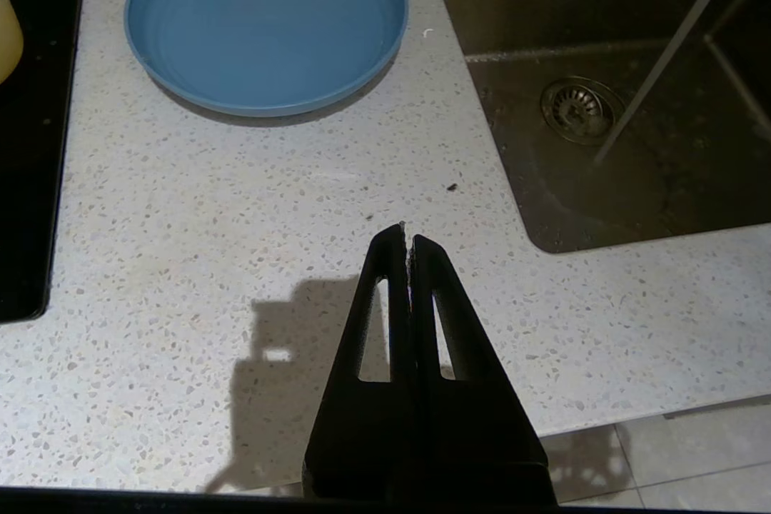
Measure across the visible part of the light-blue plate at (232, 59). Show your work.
Real span: about 16.6 cm
Edge pixels: (136, 59), (392, 59)
Span in pixels = 392 - 136 = 256 px
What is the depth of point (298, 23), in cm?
34.6
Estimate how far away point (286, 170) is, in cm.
29.5
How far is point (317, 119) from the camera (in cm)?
31.2
